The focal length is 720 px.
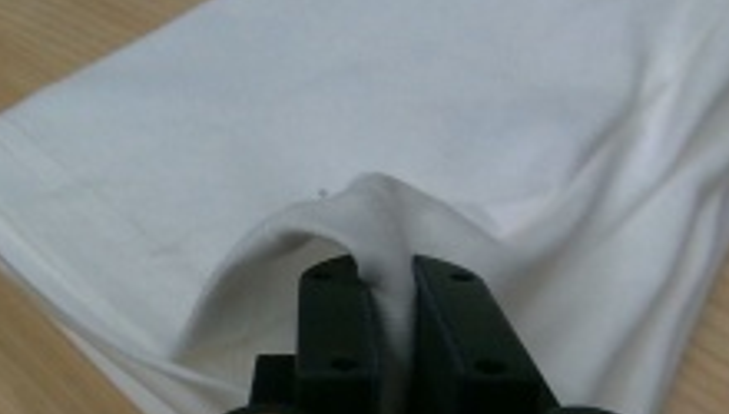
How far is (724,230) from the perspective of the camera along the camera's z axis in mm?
176

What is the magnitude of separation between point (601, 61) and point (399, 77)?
48 millimetres

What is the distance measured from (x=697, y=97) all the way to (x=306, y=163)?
9.0 cm

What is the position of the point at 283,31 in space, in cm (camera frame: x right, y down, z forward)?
(-2.3, -4.9, 20.6)

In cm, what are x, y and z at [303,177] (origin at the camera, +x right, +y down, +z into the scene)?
(-1.4, -0.7, 16.8)

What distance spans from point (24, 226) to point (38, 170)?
0.017m

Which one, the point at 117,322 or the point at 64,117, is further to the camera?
the point at 64,117

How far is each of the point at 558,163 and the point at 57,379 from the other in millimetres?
125

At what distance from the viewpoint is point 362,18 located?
0.205 meters

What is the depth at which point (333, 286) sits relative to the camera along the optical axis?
0.304ft

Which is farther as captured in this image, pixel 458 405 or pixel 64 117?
pixel 64 117

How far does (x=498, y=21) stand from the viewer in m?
0.194

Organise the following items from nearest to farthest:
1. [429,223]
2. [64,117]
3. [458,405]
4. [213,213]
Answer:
1. [458,405]
2. [429,223]
3. [213,213]
4. [64,117]

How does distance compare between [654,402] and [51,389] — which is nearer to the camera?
[654,402]

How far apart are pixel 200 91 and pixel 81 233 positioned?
0.052 meters

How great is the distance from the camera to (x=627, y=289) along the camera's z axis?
0.463 feet

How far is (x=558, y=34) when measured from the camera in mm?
186

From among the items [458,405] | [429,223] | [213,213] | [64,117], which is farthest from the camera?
[64,117]

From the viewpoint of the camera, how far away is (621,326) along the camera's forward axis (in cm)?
13.5

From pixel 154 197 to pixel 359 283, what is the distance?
0.286 ft

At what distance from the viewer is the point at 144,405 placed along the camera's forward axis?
0.514 feet

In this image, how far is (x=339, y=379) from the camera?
0.238 feet

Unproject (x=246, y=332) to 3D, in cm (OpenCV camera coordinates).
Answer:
(-2.1, 2.3, 12.8)
